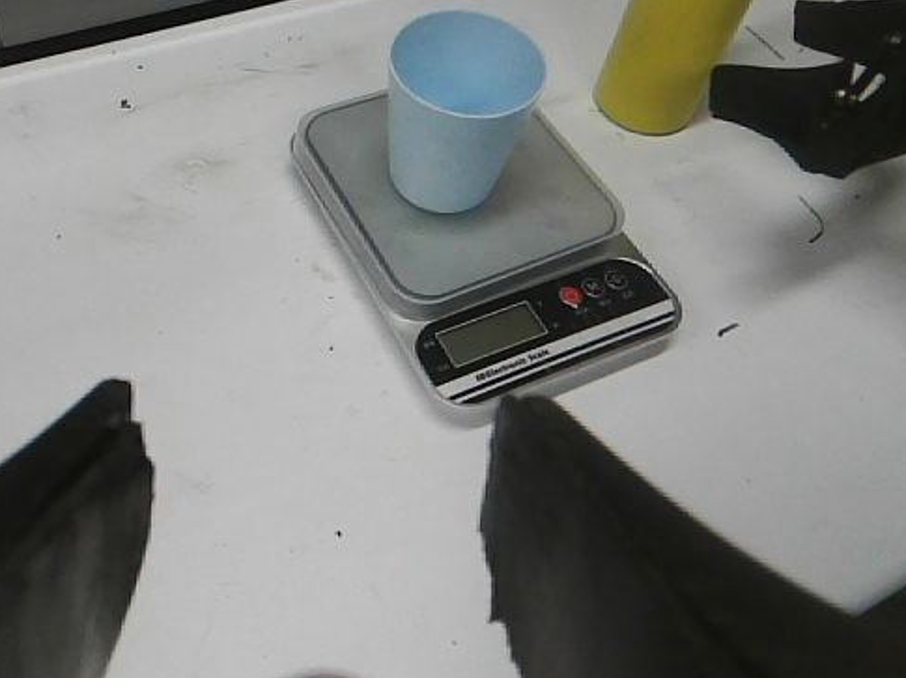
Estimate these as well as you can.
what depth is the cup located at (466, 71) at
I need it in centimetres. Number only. 47.0
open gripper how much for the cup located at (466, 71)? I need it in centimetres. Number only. 6.5
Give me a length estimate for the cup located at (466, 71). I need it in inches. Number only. 3.9
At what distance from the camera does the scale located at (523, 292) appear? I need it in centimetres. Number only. 47.2
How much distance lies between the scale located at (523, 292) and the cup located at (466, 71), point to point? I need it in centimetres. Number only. 11.7
